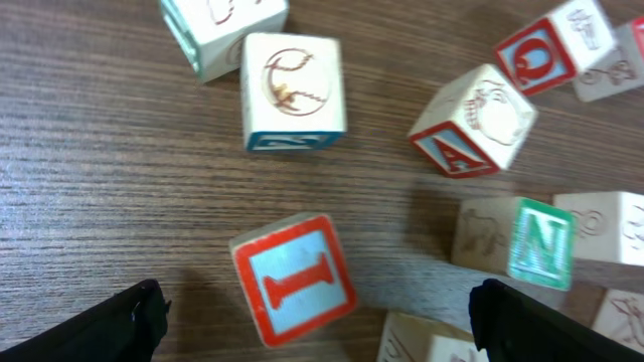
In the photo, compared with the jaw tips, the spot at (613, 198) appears higher.
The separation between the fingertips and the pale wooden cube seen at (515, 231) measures 75mm.
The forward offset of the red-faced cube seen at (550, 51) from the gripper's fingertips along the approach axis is 82mm.
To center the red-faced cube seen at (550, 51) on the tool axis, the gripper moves 100mm to the right and 61mm up.
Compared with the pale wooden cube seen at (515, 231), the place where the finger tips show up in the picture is lower.
